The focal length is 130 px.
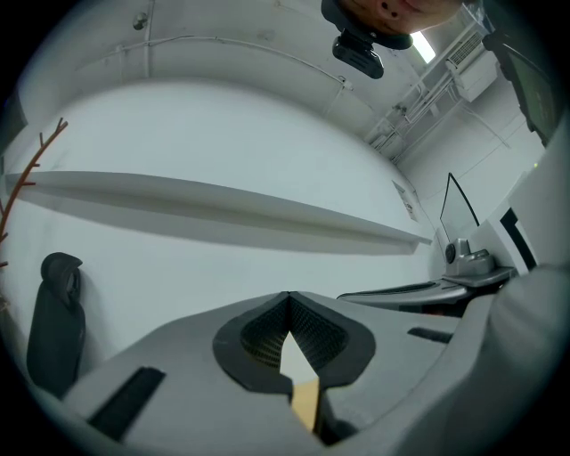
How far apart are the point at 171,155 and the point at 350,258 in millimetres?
1020

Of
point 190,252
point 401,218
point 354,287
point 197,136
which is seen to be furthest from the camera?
point 401,218

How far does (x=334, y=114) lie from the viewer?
144.7cm

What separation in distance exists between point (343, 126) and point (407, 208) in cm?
143.1

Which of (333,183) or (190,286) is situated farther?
(333,183)

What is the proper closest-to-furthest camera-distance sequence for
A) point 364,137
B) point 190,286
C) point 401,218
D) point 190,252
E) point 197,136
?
1. point 190,286
2. point 190,252
3. point 197,136
4. point 401,218
5. point 364,137

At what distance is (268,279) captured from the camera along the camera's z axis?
1.709ft

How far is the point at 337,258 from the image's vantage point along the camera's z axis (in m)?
0.706

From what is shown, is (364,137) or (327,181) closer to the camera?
(327,181)

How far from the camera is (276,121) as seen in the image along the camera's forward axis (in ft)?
2.676

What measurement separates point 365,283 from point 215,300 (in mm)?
801

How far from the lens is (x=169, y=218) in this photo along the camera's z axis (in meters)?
0.450

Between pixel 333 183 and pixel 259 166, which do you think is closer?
pixel 259 166

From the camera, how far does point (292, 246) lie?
62.9 cm

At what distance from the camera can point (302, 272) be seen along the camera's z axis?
591mm

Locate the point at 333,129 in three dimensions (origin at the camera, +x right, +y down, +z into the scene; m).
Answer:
(0.531, -1.093, 1.267)

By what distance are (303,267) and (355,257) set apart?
0.391 m

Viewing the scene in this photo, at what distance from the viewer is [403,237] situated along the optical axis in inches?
40.79

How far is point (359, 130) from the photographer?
1.630 m

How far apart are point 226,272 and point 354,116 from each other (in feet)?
7.551

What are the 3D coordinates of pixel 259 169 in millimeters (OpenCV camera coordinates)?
(-112, -242, 535)

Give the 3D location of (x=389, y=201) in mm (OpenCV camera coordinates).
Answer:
(921, -225, 1014)

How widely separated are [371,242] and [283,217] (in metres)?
0.718
